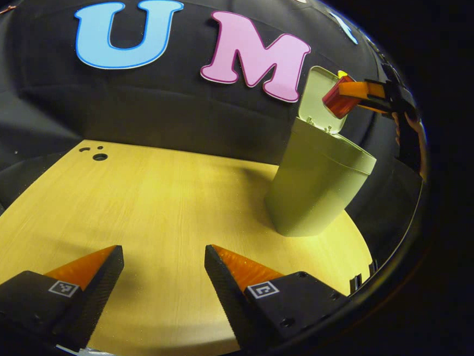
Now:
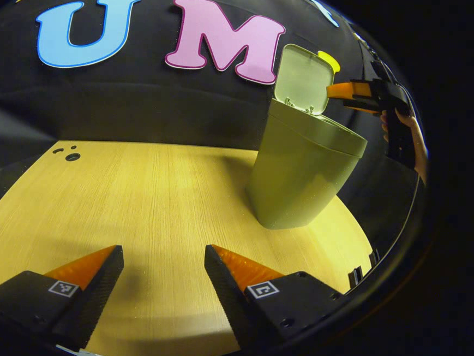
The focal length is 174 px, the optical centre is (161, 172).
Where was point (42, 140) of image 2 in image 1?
[68, 137]
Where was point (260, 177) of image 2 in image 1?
[278, 190]
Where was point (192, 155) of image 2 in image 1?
[215, 165]
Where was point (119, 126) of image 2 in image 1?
[148, 131]
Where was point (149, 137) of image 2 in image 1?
[175, 144]
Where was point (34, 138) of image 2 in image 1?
[59, 134]
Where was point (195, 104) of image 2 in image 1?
[223, 116]
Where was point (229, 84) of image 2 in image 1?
[256, 100]
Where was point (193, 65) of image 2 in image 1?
[226, 80]
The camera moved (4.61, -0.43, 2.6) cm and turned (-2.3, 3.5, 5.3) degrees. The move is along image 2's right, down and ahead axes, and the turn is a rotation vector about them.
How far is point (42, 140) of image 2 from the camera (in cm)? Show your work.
Match in image 1: (68, 137)
Lens distortion: too large to triangulate
Depth ≈ 60.4 cm
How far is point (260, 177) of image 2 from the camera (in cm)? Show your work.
Match in image 1: (278, 190)
Lens distortion: too large to triangulate
Depth ≈ 38.7 cm
